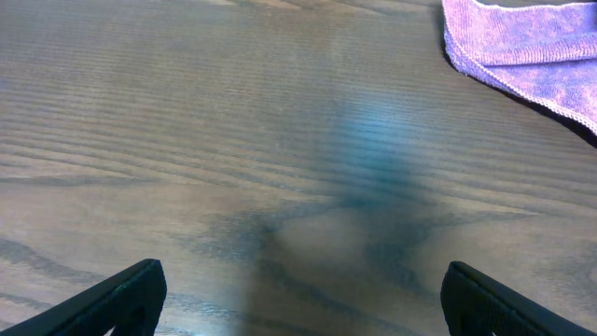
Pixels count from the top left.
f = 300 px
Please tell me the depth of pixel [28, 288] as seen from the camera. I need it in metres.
Approximately 0.180 metres.
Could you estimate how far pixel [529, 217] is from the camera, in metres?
Approximately 0.192 metres.
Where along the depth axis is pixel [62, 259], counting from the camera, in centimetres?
Approximately 18.7 centimetres.
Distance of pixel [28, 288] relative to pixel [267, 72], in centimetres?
Approximately 21.4 centimetres.
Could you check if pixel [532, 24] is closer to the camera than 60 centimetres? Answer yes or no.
Yes.
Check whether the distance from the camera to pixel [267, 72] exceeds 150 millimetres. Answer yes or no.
Yes.
